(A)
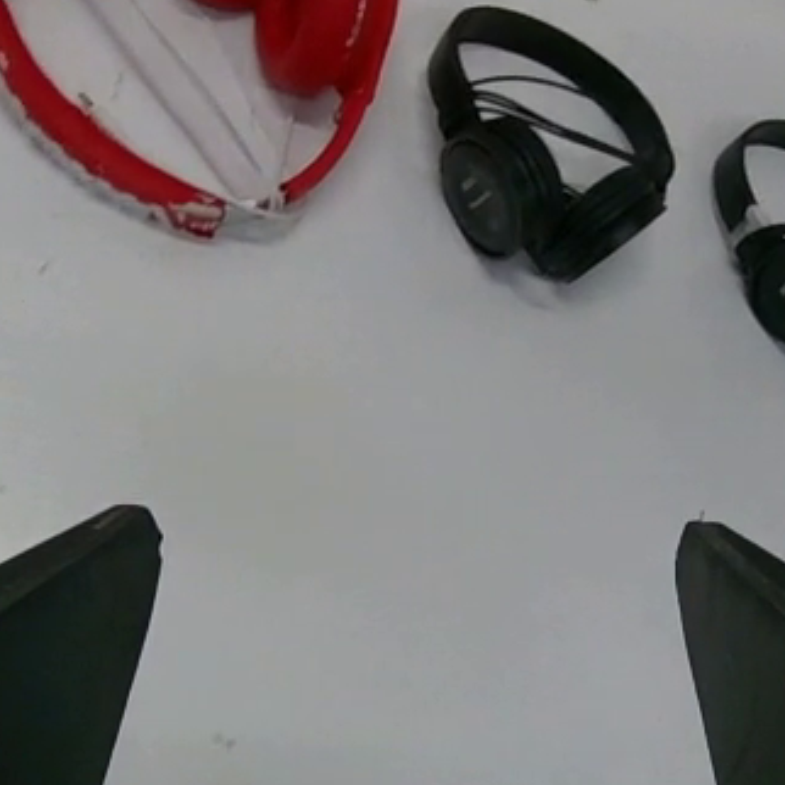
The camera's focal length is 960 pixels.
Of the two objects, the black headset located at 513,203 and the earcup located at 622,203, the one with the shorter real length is the earcup.
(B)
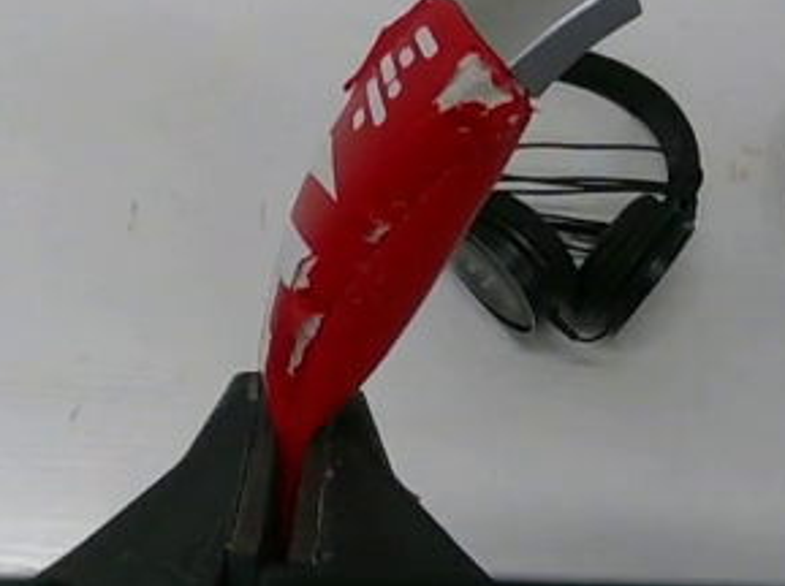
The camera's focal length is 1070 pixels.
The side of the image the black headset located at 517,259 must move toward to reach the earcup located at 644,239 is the right.
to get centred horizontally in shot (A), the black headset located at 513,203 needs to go left.
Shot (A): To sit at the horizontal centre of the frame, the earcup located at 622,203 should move left.
